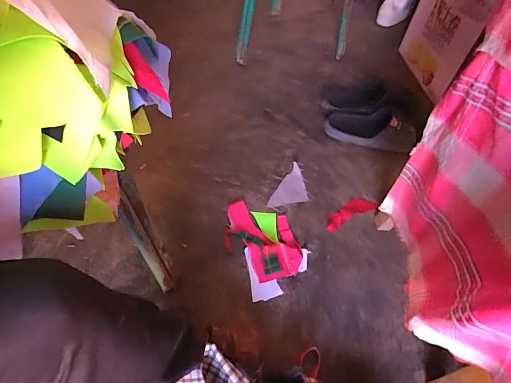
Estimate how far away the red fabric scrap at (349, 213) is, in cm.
81.1
